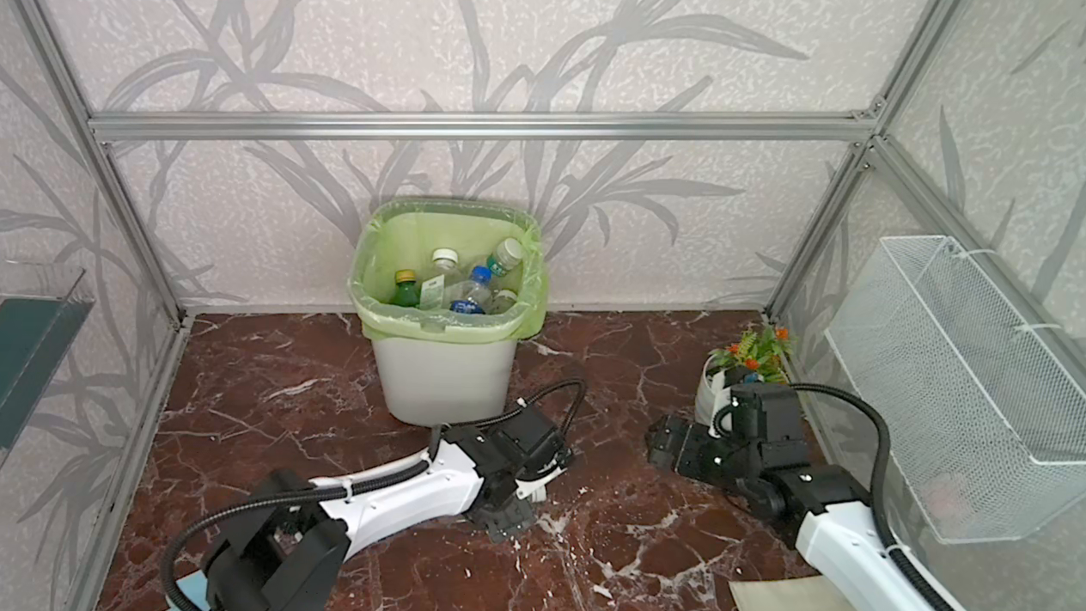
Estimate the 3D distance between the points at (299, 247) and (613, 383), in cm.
62.7
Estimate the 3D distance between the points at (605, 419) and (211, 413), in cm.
67.5
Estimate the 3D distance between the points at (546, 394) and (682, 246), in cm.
60.5
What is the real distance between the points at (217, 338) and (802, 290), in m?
1.119
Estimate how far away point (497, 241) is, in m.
0.972
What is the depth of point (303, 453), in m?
1.038
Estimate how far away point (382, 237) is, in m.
0.939
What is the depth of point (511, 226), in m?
0.972
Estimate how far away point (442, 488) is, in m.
0.597
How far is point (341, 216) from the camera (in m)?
1.121
